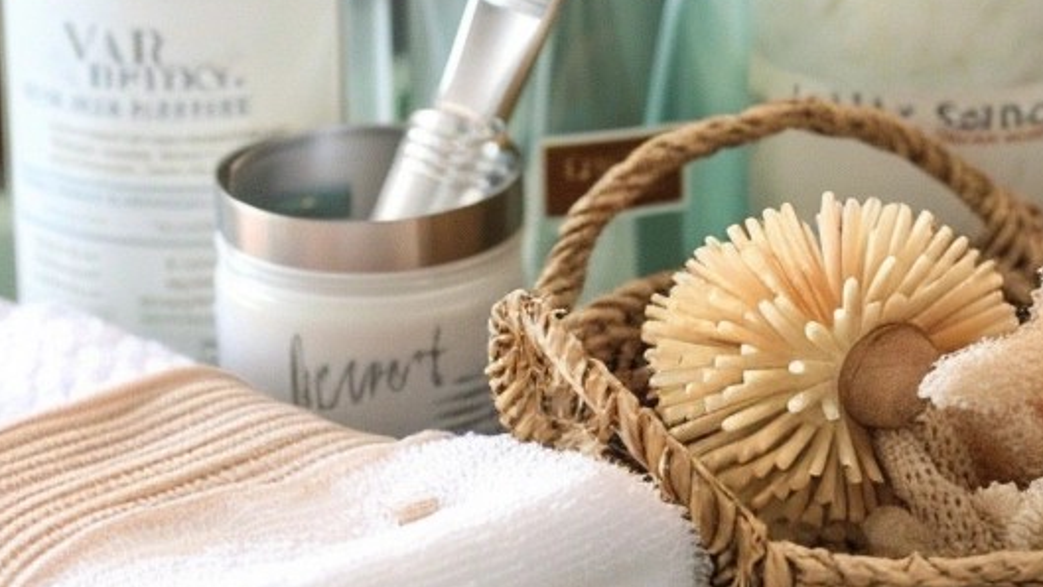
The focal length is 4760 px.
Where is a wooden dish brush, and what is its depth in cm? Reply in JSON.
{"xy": [813, 349], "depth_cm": 88.6}
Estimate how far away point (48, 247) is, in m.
1.06
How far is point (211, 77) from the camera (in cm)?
103.1
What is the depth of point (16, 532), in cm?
89.7
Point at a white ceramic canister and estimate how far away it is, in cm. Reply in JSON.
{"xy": [361, 282], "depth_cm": 96.0}
